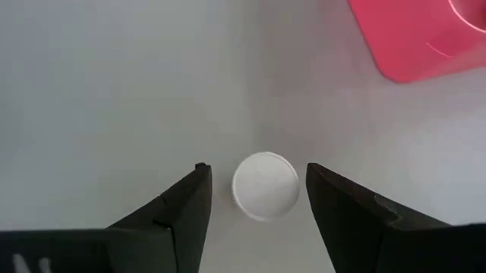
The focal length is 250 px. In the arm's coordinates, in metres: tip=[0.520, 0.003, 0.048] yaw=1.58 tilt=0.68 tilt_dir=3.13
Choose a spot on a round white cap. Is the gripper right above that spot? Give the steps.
Round white cap: pixel (265, 186)
Spot straight below the gripper: (266, 176)
Gap right in the image ≈ -0.001 m
Gap up in the image ≈ -0.006 m
Image right, in the arm's axes = (cos(yaw), sin(yaw)) = (cos(1.58), sin(1.58)) = (-0.009, 1.000)
Image up, in the arm's axes = (-sin(yaw), cos(yaw)) = (-1.000, -0.009)
Move = gap right × image right + gap up × image up = -0.001 × (-0.009, 1.000) + (-0.006) × (-1.000, -0.009) = (0.006, -0.001) m
New position = tip + move = (0.520, 0.003) + (0.006, -0.001) = (0.526, 0.002) m
Distance to move = √(0.006² + (-0.001)²) = 0.006 m
Lined up (within 0.02 m)? 0.006 < 0.02, so yes
